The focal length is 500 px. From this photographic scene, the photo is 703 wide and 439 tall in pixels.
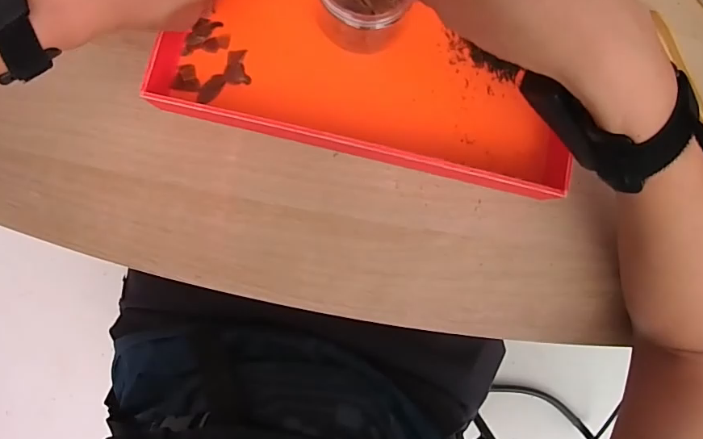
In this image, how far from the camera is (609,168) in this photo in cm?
22.0

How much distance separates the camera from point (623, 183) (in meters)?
0.216

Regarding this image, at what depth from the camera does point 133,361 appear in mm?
518

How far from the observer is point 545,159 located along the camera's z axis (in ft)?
1.141

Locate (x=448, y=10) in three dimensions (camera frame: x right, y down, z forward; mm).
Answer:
(50, -96, 220)

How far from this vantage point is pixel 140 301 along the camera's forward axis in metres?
0.577

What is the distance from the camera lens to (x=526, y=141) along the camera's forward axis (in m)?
0.347

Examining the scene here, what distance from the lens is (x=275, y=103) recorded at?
33.9 centimetres

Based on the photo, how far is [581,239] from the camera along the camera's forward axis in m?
0.355

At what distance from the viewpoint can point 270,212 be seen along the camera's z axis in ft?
1.123
